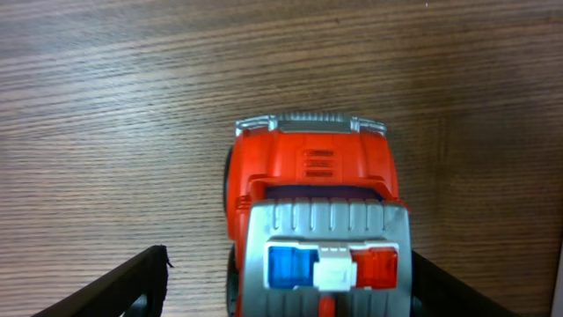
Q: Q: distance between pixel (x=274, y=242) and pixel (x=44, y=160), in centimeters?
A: approx 13 centimeters
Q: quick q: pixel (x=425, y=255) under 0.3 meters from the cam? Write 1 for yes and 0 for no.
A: 1
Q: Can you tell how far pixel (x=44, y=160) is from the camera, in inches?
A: Depth: 5 inches.
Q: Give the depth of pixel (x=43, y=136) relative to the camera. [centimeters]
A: 13 centimeters.
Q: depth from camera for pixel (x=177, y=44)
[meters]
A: Close to 0.12 meters.
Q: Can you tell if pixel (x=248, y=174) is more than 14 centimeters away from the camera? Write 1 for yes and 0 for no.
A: 0
